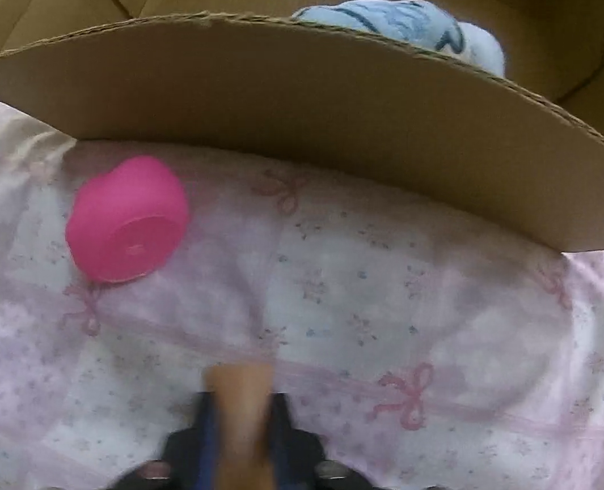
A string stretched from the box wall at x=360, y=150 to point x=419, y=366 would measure eight centimetres.
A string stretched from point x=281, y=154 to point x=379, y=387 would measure ten centimetres.
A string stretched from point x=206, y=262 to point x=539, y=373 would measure fourteen centimetres.
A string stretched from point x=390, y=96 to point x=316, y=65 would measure two centimetres.
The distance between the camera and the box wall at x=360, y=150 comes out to twelve centimetres.
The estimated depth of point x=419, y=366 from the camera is twelve centimetres.
